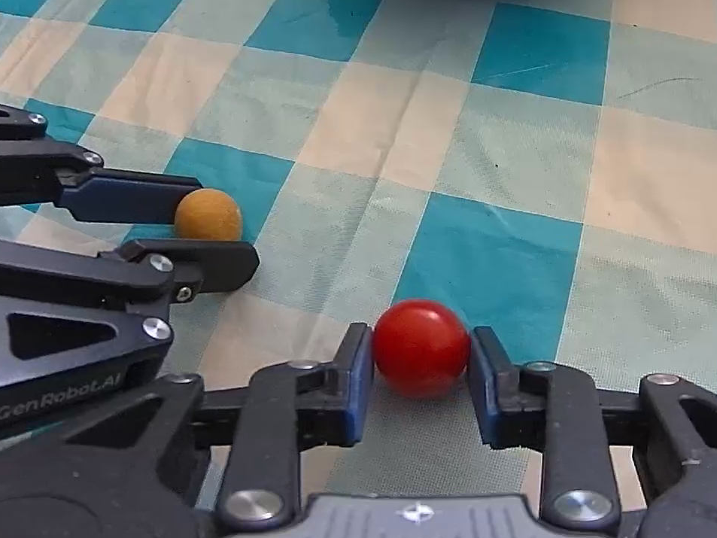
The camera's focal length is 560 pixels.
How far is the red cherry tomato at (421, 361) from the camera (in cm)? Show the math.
Physical size ≈ 2.5 cm
Opposite edges: (421, 299), (421, 397)
Apparent size = 397 - 299 = 98 px
Depth = focal length * physical size / apparent size = 560 * 2.5 / 98 = 14.3 cm
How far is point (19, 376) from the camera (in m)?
0.080
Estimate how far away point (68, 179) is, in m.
0.152
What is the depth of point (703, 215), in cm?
18.6
